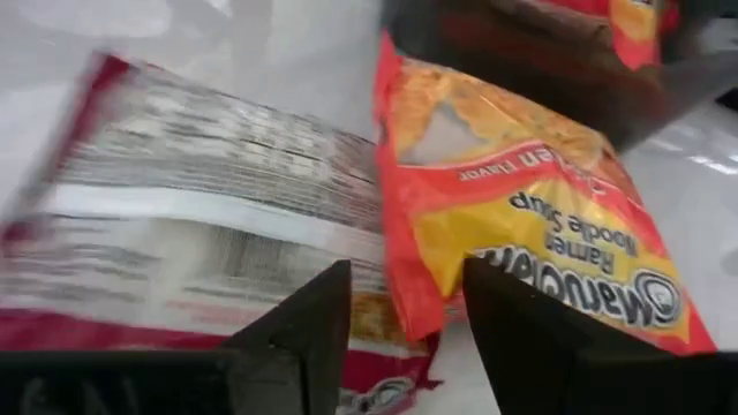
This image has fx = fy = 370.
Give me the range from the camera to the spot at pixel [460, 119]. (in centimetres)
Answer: 14.3 cm
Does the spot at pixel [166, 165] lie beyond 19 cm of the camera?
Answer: No
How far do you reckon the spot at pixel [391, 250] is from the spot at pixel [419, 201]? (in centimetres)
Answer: 1.9 cm
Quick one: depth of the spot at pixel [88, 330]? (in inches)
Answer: 3.6 in
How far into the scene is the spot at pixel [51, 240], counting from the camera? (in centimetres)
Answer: 9.9 cm
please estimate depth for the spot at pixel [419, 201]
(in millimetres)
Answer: 117 mm
